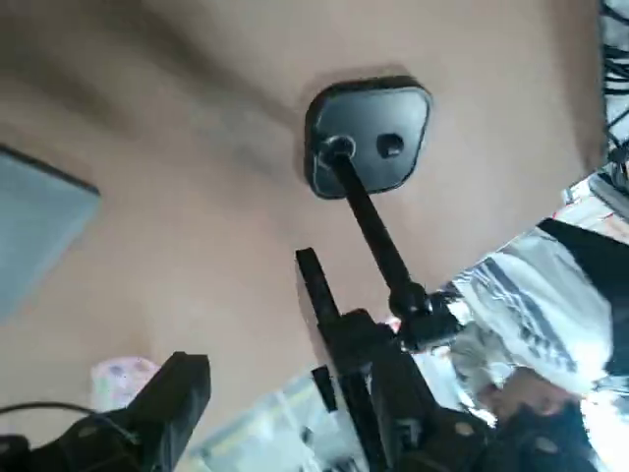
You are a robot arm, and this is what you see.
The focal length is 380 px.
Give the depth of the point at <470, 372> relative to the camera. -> It's 1066mm away.
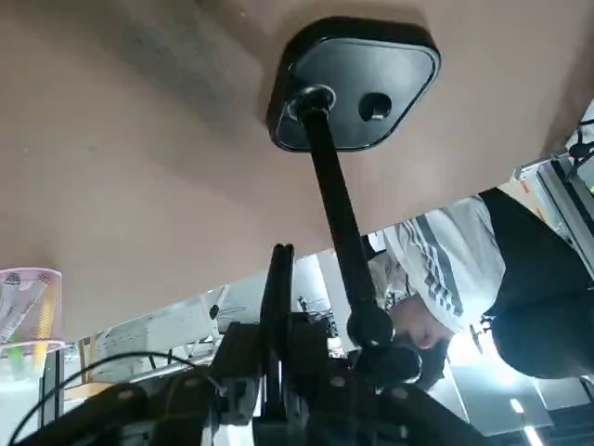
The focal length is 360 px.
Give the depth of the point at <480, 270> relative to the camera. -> It's 816mm away.
